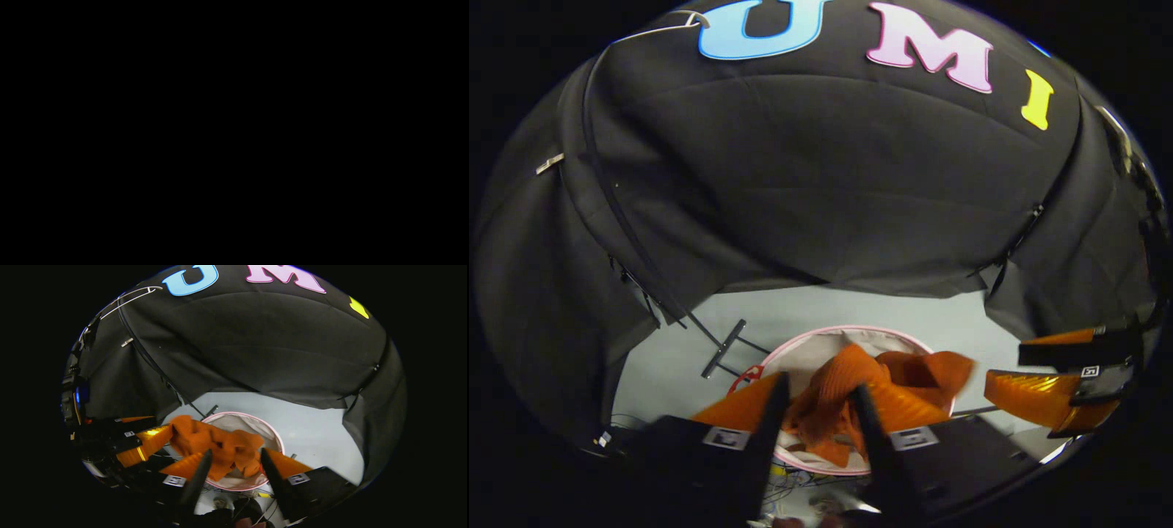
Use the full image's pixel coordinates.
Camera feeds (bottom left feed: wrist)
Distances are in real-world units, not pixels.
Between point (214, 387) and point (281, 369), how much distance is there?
602 millimetres

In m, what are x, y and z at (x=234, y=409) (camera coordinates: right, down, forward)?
(0.002, 0.092, 0.985)

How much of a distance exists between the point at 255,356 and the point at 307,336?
0.315 metres

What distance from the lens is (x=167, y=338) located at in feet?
1.950

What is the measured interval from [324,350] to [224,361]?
60.7 cm

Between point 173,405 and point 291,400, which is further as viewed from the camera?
point 173,405

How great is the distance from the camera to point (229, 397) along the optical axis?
3.371 feet

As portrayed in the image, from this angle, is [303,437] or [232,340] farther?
[303,437]

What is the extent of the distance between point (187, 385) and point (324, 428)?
4.556 ft

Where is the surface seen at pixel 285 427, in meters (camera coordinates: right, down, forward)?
(0.437, 0.271, 0.912)

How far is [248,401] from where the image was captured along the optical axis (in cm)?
101.0

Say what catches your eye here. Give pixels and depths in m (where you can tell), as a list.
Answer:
- hamper [277, 436]
- pale floor [318, 429]: 0.837 m
- garment [215, 440]
- bare white wire hanger [138, 297]

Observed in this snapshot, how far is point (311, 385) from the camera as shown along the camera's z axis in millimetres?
706

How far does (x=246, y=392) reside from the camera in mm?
1037

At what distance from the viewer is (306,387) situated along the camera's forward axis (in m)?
0.741

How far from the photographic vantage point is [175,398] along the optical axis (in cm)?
108.7

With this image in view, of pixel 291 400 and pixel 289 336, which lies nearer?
pixel 289 336

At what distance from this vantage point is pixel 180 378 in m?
0.975
